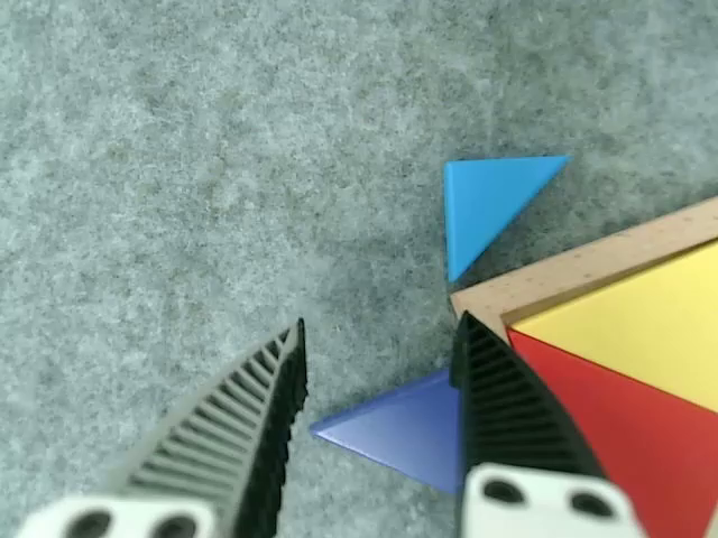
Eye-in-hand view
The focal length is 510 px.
The small light-blue triangle at (487, 200) lies at a distance from the indigo triangle at (398, 432) of about 0.071 metres.
From the lens, pixel (35, 398) is about 0.165 metres away.
In the real scene, pixel (364, 311) and pixel (16, 96) are separated by 0.139 metres, point to point.
Comparing pixel (539, 128) and pixel (232, 454), the smaller distance from the camera belongs to pixel (232, 454).
The photo places the small light-blue triangle at (487, 200) at a depth of 0.143 metres.
Depth comparison of the indigo triangle at (398, 432) and pixel (16, 96): the farther is pixel (16, 96).
Pixel (334, 84) is at a depth of 0.162 metres.
Along the camera's viewing axis, pixel (422, 28) is 0.159 metres out.
